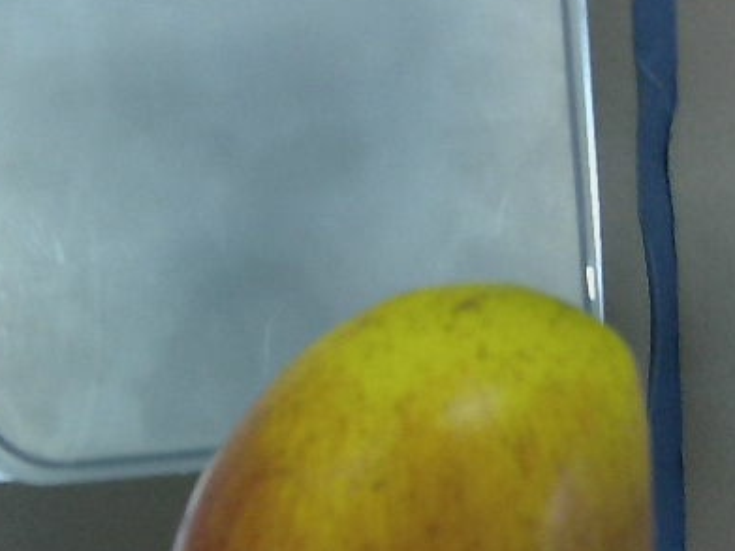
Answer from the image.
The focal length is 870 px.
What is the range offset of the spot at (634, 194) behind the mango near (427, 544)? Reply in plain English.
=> By about 120 mm.
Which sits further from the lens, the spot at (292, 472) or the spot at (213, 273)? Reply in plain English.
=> That would be the spot at (213, 273).
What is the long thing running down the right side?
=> It is a dark blue strip that looks like a band or strap.
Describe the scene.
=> A yellow and reddish fruit that looks like a mango fills much of the lower part of the view. Behind it is a flat, silvery metal surface with a raised rim and rounded corner, resting on a grey-brown surface. A dark blue strip runs down the right side.
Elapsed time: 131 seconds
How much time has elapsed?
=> 131 seconds have elapsed.
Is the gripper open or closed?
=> I can't tell, because no gripper fingers are clearly visible in the photo.
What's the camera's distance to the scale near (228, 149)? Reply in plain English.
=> Roughly 190 mm.
